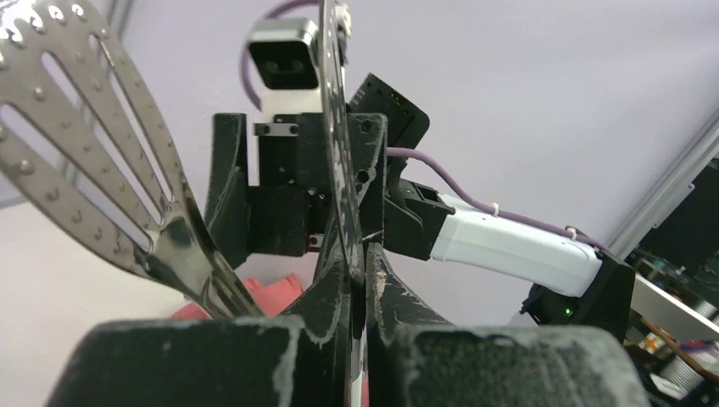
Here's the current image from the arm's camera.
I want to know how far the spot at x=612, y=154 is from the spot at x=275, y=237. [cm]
Estimated: 67.9 cm.
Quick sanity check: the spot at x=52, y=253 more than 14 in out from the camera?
yes
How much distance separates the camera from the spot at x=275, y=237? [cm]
25.5 cm, roughly.
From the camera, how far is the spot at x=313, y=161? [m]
Somewhere near 0.247 m.
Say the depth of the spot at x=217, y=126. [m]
Depth: 0.244 m.
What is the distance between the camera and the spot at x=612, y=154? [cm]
I'd estimate 67.4 cm.
